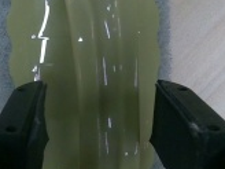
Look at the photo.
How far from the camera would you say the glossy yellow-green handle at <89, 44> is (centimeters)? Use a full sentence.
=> From the lens, the glossy yellow-green handle at <89, 44> is about 9.5 cm away.
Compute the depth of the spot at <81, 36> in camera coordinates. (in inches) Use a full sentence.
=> In this image, the depth of the spot at <81, 36> is roughly 3.7 in.
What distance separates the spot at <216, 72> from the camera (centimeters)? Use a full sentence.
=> In camera coordinates, the spot at <216, 72> has a depth of 17.5 cm.
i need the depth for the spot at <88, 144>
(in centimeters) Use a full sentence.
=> Along the camera's viewing axis, the spot at <88, 144> is 10.1 cm out.
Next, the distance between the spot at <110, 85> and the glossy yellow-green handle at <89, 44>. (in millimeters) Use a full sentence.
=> Measured point to point, the spot at <110, 85> and the glossy yellow-green handle at <89, 44> are 15 mm apart.
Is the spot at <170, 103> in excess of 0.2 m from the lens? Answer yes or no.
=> no
